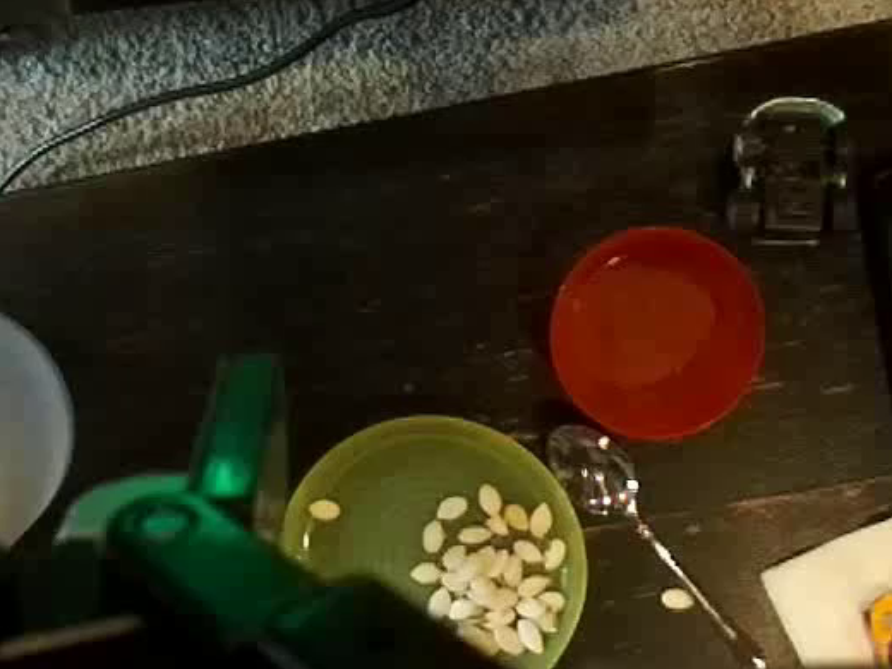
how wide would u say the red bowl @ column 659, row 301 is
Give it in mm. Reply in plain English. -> For the red bowl @ column 659, row 301, the width is 123 millimeters.
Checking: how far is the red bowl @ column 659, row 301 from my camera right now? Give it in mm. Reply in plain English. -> Along the camera's viewing axis, the red bowl @ column 659, row 301 is 744 millimeters out.
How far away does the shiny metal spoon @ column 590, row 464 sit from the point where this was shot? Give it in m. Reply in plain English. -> From the viewpoint of this photo, the shiny metal spoon @ column 590, row 464 is 0.754 meters away.
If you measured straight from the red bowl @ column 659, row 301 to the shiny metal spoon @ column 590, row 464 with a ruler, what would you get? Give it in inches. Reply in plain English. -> As the crow flies, the red bowl @ column 659, row 301 to the shiny metal spoon @ column 590, row 464 is 4.2 inches.
